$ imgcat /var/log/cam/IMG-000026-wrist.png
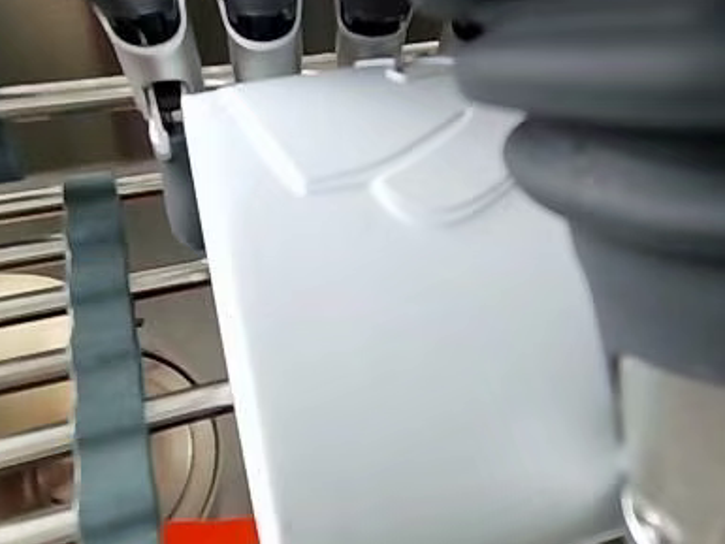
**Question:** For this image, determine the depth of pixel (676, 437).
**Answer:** Roughly 0.066 m

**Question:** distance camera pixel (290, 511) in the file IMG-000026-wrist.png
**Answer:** Roughly 0.069 m

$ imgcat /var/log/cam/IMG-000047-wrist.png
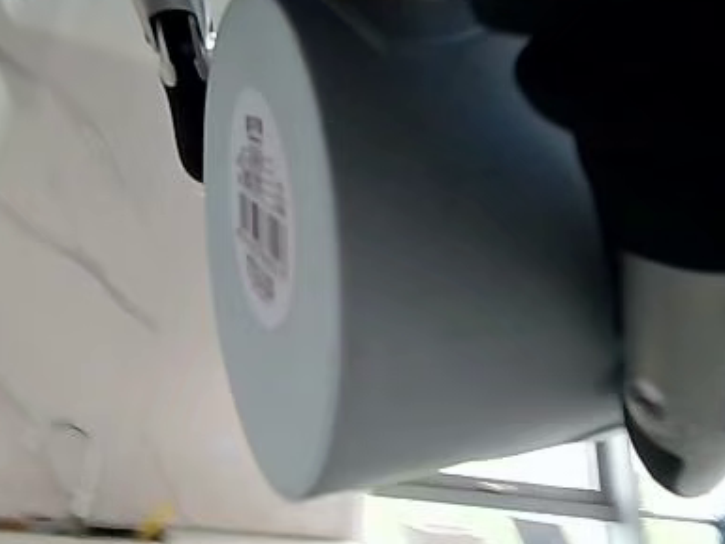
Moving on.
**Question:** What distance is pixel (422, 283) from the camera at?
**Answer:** Roughly 0.071 m

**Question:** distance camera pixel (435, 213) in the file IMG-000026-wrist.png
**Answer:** Roughly 0.070 m

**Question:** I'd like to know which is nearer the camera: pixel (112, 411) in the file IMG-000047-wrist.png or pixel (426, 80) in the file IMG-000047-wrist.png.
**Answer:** Pixel (426, 80) in the file IMG-000047-wrist.png

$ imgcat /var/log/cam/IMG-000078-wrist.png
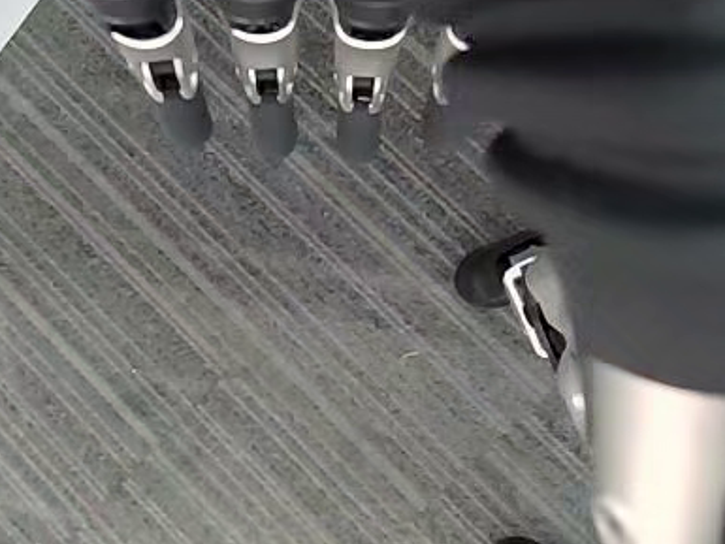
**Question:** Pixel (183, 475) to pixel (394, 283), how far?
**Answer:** Roughly 0.320 m

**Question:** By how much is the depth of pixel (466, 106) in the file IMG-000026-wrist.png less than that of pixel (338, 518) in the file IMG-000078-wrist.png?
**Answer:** 0.552 m

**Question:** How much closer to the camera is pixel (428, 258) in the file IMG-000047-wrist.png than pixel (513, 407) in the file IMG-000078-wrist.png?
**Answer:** 0.510 m

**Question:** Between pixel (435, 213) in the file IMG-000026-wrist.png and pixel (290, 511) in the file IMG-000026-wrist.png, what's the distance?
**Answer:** Roughly 0.039 m

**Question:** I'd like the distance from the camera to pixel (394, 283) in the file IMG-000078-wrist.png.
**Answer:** Roughly 0.588 m

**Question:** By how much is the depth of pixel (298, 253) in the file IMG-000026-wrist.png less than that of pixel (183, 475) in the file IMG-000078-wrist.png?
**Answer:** 0.589 m

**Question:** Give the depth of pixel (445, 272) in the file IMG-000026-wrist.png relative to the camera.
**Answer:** Roughly 0.069 m

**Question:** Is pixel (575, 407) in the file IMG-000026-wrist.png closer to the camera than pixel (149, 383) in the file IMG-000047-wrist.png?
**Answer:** Yes

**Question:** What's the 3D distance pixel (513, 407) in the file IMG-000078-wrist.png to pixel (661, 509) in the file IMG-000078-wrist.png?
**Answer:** Roughly 0.482 m

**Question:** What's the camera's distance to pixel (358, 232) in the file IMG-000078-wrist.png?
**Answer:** Roughly 0.588 m

